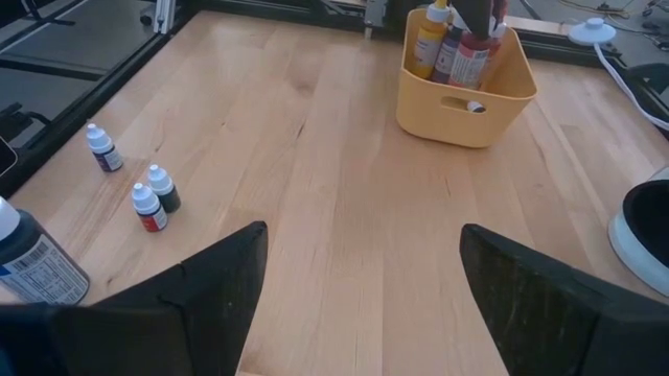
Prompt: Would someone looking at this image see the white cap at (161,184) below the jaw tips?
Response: No.

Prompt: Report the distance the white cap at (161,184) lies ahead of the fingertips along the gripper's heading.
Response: It's 15.7 centimetres.

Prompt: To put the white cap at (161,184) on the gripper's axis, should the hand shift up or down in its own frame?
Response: The gripper should go down.

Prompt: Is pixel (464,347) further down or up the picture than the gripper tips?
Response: Pixel (464,347) is further down in the picture.

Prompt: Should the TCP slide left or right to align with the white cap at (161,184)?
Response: Confirmed: left.

